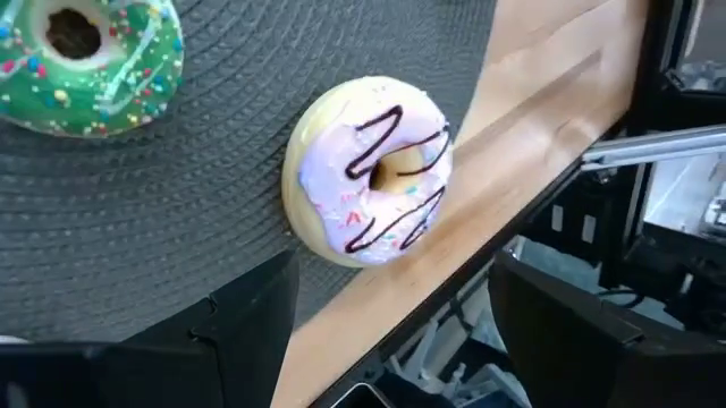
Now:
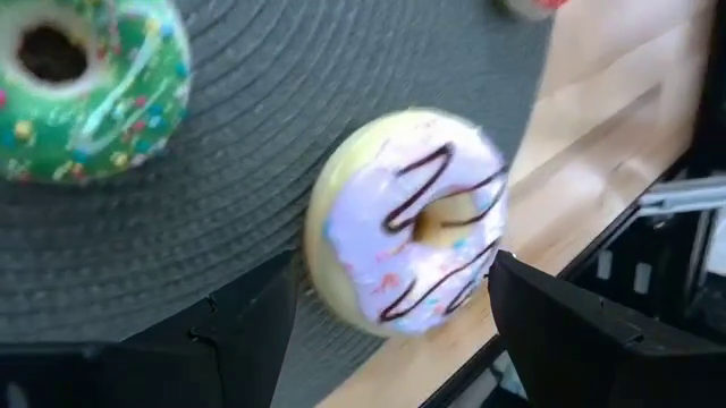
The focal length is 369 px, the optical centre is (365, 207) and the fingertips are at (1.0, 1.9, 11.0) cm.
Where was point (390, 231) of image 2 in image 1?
[352, 176]
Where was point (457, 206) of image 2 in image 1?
[408, 158]
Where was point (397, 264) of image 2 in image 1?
[359, 205]
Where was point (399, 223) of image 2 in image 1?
[360, 171]
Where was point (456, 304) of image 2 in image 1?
[411, 240]
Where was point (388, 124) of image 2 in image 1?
[349, 88]
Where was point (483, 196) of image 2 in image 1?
[430, 150]
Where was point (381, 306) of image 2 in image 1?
[347, 239]
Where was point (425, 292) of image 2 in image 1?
[384, 229]
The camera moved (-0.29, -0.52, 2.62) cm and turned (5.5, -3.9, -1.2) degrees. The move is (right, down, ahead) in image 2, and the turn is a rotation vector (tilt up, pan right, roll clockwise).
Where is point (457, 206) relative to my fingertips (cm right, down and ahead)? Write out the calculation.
Same point in image 1: (408, 158)
Lens distortion: small
Corrected for the turn = (408, 158) rotated by (-5.5, 3.9, 1.2) degrees = (434, 195)
Parallax in x = 434 - 457 = -23 px
Pixels from centre = 434 - 365 = 69 px
Depth = (focal length * move right - pixels from centre * move ahead) / parallax = (369 * (-0.29) - 69 * 2.62) / (-23) = (-107.01 - 180.78) / (-23) = -287.79 / (-23) = 12.5 cm
Right of the camera = (x - centre x) * depth / focal length = (457 - 365) * 12.5 / 369 = 3.1 cm
Down from the camera = (y - centre y) * depth / focal length = (206 - 207) * 12.5 / 369 = 0.0 cm
From the fingertips = (right, down, depth) - fingertips = (3.1, 0.0, 12.5) - (1.0, 1.9, 11.0) = (2.1, -1.9, 1.5) cm
Between the fingers? no
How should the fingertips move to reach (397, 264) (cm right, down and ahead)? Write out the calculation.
Same point in image 1: (359, 205)
Lens distortion: small
Corrected for the turn = (359, 205) rotated by (-5.5, 3.9, 1.2) degrees = (384, 241)
Parallax in y = 241 - 264 = -23 px
Pixels from centre = 241 - 207 = 34 px
Depth = (focal length * move down - pixels from centre * move ahead) / parallax = (369 * (-0.52) - 34 * 2.62) / (-23) = (-191.88 - 89.08) / (-23) = -280.96 / (-23) = 12.2 cm
Right of the camera = (x - centre x) * depth / focal length = (397 - 365) * 12.2 / 369 = 1.1 cm
Down from the camera = (y - centre y) * depth / focal length = (264 - 207) * 12.2 / 369 = 1.9 cm
From the fingertips = (right, down, depth) - fingertips = (1.1, 1.9, 12.2) - (1.0, 1.9, 11.0) = (0.1, 0.0, 1.2) cm
Between the fingers? maybe
